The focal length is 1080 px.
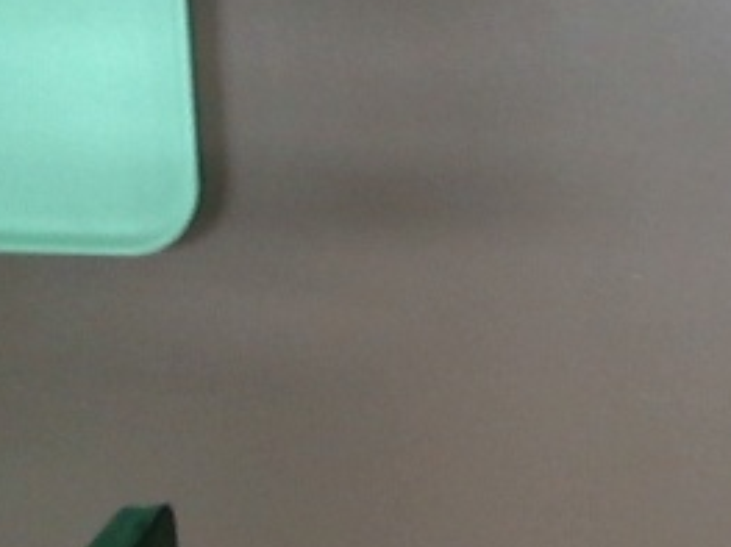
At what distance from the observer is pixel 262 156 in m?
0.513

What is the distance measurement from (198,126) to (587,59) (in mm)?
182

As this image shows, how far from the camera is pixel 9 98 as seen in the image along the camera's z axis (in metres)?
0.527

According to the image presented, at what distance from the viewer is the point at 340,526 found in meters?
0.571

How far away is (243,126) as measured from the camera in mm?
510

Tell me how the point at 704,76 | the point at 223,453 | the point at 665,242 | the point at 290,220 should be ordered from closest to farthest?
the point at 704,76
the point at 665,242
the point at 290,220
the point at 223,453

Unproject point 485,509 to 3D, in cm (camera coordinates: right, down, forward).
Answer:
(6.0, 11.6, 55.0)

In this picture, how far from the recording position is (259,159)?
0.514m

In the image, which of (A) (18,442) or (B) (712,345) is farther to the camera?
(A) (18,442)

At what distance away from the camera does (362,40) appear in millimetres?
483

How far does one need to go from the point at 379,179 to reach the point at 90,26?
147mm

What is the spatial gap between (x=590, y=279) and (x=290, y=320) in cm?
14.6

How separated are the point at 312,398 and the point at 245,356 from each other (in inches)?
1.50

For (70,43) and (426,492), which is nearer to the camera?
(70,43)

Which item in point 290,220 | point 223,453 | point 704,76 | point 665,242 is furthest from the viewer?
point 223,453

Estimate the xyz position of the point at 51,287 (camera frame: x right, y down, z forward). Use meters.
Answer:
(-0.149, 0.004, 0.560)

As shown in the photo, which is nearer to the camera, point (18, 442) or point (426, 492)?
point (426, 492)

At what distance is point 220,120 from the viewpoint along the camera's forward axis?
51.2cm

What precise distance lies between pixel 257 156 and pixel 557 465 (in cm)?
20.7

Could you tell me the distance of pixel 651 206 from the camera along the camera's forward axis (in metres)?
0.478

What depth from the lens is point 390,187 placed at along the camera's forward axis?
0.504 meters

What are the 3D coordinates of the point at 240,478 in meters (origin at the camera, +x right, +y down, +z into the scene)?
(-0.059, 0.100, 0.574)

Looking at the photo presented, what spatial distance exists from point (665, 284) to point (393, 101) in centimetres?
15.1
